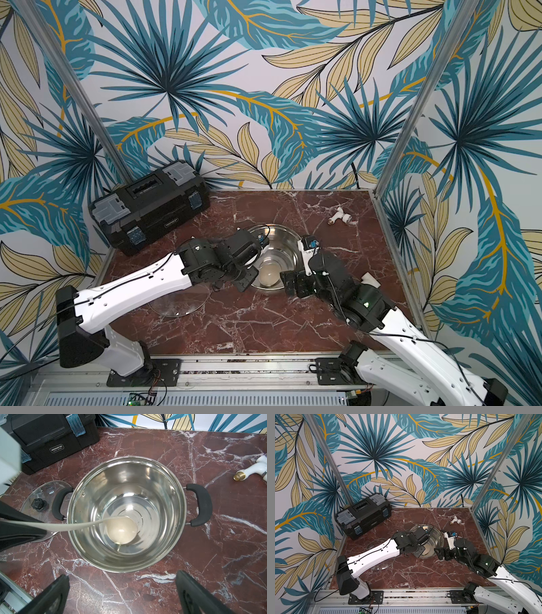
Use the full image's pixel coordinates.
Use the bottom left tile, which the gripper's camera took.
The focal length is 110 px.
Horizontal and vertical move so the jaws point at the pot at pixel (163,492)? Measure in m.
Right 0.10 m and up 0.01 m.
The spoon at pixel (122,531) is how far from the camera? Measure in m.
Approx. 0.30 m.
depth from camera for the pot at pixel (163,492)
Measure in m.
Approx. 0.28 m.
